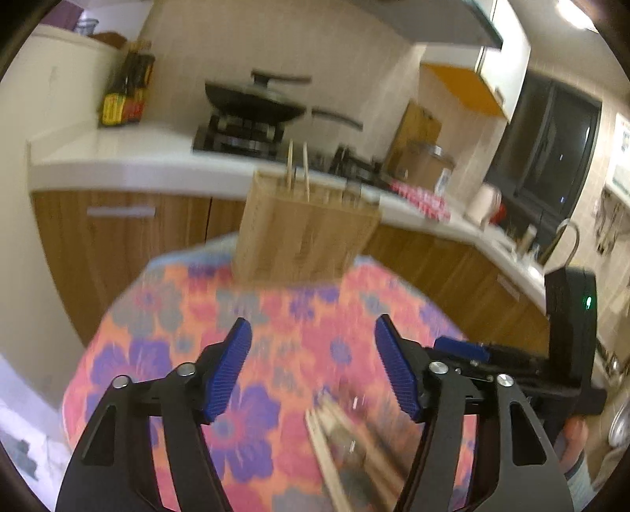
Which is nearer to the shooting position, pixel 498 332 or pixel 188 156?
pixel 188 156

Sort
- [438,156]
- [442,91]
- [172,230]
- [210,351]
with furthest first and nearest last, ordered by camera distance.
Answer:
[442,91]
[438,156]
[172,230]
[210,351]

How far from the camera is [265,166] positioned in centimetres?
44.8

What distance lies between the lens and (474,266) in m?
0.93

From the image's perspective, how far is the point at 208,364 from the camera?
0.08 meters

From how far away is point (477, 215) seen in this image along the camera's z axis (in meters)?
1.10

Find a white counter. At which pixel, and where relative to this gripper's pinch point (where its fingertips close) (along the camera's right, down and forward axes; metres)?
[118, 169], offset (-0.316, -0.182, 0.142)

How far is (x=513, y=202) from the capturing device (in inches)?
46.66

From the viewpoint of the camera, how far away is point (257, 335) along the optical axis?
10.50 inches

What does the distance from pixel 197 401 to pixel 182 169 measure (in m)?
0.38

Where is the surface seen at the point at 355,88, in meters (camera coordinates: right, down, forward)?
(0.182, -0.782, 0.884)

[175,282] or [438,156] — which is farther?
[438,156]

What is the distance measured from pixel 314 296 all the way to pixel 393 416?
206 millimetres

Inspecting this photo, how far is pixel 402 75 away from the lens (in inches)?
35.14

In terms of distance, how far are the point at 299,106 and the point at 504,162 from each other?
5.305 ft

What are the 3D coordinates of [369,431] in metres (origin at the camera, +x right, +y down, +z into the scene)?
(0.059, 0.183, 0.209)

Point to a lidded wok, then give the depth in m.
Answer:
[256,104], 0.483 m

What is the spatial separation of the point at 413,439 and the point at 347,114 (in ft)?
3.80

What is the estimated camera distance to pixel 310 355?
271 millimetres
